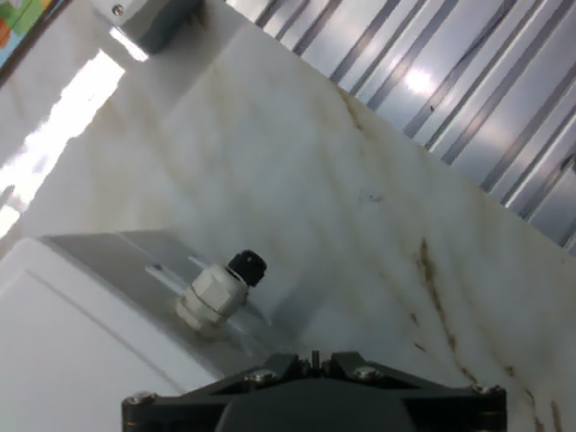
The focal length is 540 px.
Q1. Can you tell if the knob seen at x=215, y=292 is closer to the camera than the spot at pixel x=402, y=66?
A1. Yes.

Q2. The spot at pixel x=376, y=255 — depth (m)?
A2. 0.450 metres.

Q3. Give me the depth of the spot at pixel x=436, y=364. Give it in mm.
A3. 445 millimetres.

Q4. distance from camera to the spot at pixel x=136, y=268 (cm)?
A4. 31.7 centimetres.

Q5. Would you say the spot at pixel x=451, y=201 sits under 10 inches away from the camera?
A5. No.

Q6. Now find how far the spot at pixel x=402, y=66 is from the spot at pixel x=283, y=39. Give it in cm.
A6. 10.3 centimetres.

